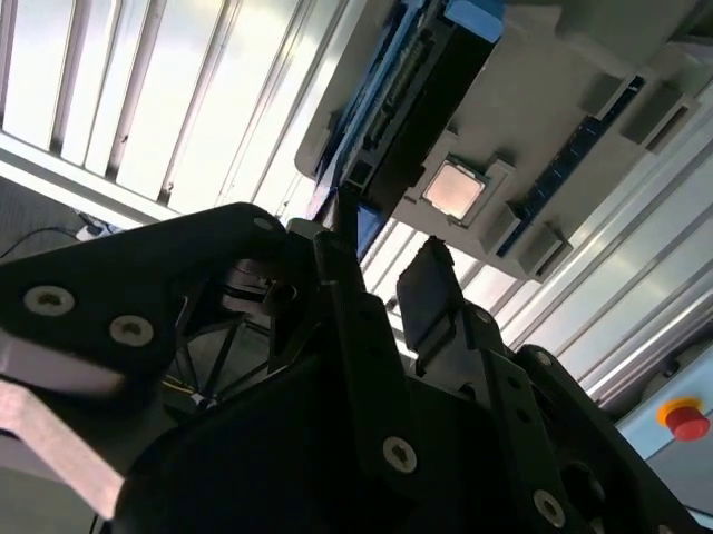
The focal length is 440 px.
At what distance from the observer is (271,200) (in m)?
0.334

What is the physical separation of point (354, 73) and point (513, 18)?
3.85 inches

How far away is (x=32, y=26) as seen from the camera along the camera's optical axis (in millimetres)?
275

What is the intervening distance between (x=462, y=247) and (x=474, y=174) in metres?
0.062

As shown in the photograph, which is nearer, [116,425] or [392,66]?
[116,425]

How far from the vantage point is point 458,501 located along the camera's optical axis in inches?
2.70

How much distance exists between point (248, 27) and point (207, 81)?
0.045m

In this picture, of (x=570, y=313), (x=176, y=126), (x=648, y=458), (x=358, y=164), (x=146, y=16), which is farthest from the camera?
(x=648, y=458)

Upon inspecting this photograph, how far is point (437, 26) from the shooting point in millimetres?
131

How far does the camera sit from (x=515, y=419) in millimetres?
81

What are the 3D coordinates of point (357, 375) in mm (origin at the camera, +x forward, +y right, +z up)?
(74, 0, -19)

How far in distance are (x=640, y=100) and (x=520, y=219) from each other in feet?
0.334

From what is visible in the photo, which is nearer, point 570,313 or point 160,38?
point 160,38

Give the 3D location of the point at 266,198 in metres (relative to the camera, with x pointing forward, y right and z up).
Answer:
(0.333, -0.066, 0.050)

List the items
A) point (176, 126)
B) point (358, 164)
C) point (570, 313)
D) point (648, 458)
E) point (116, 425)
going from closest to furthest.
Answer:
point (116, 425) → point (358, 164) → point (176, 126) → point (570, 313) → point (648, 458)

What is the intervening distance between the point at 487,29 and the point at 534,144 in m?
0.190

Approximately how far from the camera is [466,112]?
28.4cm

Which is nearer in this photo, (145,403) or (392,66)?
(145,403)

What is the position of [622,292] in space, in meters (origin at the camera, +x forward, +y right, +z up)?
(0.367, 0.224, -0.023)

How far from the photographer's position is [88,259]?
75mm

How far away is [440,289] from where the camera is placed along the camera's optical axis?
127 millimetres

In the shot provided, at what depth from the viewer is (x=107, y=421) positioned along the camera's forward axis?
0.205 ft

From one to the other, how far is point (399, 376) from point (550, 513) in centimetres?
3.1
